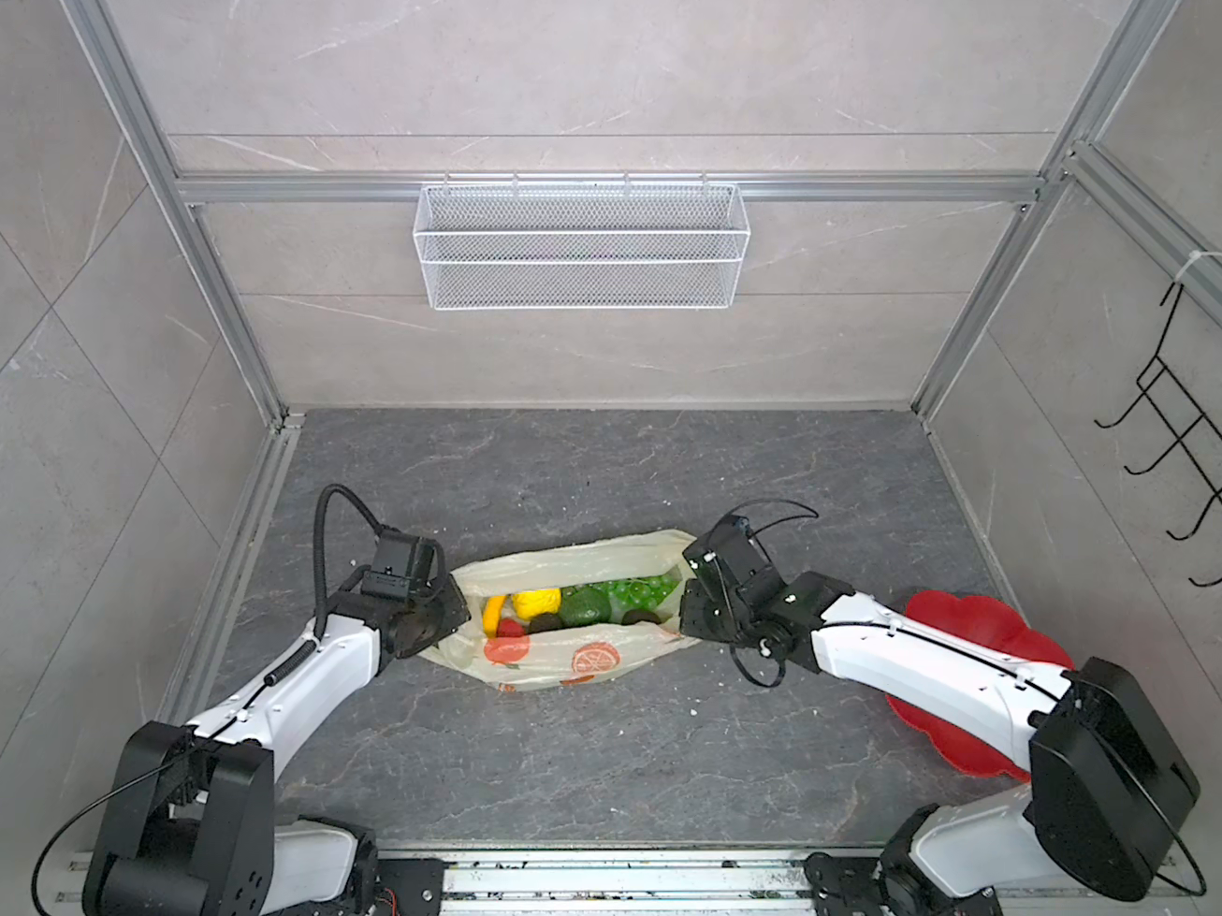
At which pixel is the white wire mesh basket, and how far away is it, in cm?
(470, 254), 90.3 cm
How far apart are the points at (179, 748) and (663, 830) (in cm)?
55.7
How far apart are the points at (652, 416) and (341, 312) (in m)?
0.556
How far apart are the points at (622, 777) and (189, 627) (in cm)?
67.0
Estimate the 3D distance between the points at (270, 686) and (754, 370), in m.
0.940
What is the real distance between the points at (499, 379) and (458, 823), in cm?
71.8
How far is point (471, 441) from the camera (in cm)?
118.5
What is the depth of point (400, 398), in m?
1.259
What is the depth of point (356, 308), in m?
1.105
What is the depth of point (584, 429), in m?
1.205
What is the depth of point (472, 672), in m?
0.814
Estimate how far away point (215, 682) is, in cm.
91.5
